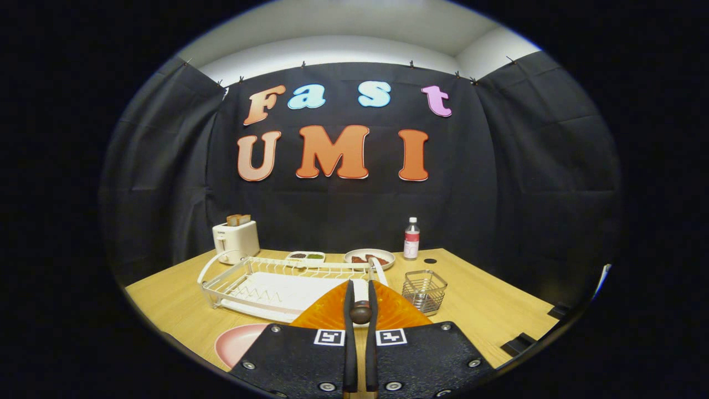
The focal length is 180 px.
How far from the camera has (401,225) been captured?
841 mm

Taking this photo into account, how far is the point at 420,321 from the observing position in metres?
0.077

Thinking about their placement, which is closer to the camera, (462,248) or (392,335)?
(392,335)

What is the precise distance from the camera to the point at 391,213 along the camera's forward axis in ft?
2.745

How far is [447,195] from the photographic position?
2.763 feet

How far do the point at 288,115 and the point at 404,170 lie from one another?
689 mm

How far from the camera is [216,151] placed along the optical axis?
2.536ft

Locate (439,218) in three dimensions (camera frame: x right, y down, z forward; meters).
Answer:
(0.401, 0.065, 0.848)

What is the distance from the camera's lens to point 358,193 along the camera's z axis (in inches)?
32.55

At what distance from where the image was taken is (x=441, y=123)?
2.701 ft

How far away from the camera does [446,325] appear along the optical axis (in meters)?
0.063

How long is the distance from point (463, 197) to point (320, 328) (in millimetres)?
953

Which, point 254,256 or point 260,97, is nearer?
point 254,256

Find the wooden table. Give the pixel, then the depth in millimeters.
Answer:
[487,310], 270 millimeters

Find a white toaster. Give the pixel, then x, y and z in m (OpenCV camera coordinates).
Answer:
[235,239], at (-0.417, 0.127, 0.499)

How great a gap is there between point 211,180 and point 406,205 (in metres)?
1.086

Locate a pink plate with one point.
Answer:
(235, 341)

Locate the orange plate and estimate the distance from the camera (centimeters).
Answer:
[393,310], 9.3 centimeters

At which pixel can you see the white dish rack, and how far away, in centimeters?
(260, 282), 40.2 centimeters

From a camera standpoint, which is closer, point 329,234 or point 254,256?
point 254,256

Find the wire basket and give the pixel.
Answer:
(424, 290)

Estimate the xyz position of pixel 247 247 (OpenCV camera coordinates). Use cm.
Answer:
(-41.9, 17.4, 57.3)

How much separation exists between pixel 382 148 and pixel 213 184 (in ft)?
3.138
